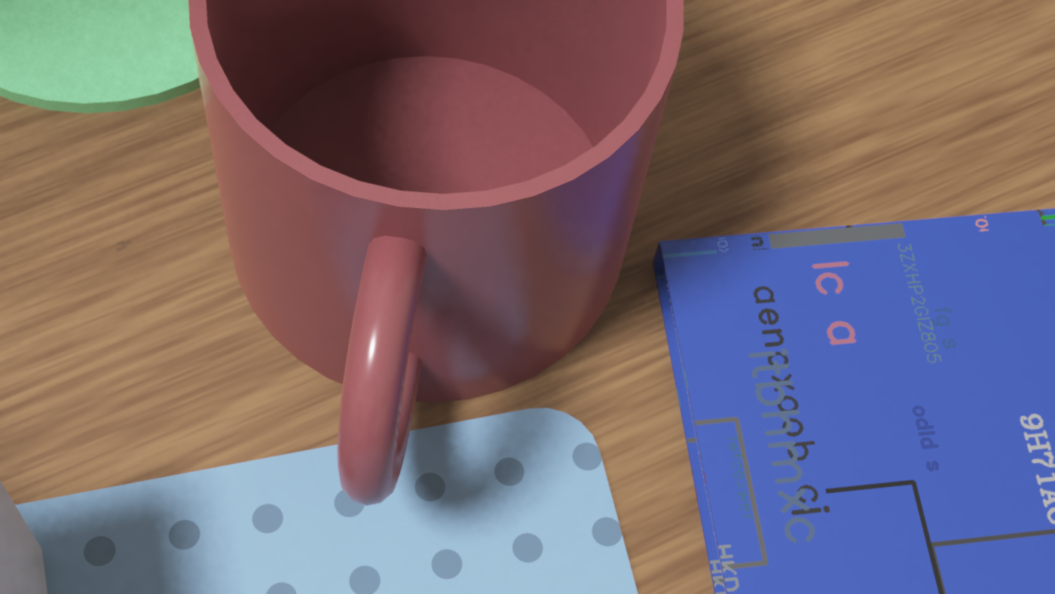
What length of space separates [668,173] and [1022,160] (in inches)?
3.24

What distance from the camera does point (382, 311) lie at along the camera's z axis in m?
0.27

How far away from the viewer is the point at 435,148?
362 millimetres

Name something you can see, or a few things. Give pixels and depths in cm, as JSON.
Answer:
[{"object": "mug", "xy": [437, 135], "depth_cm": 36.3}]

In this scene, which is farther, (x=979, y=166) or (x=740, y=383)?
(x=979, y=166)

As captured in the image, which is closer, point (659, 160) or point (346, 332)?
point (346, 332)

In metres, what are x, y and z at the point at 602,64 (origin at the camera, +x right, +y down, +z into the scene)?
(0.015, -0.048, 0.341)

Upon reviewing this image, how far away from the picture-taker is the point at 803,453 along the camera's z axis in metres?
0.33

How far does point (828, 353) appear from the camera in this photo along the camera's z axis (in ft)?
1.11

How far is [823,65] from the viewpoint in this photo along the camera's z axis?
385mm

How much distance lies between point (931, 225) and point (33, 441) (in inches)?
7.57

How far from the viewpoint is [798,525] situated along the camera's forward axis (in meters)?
0.32

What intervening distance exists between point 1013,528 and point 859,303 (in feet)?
0.18

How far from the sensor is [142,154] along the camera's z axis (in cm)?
36.1

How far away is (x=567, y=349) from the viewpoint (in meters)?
0.34

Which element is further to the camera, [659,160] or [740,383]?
[659,160]

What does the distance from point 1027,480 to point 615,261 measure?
9.3 centimetres

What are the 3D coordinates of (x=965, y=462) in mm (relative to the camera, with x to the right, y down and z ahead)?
(88, 33, 331)
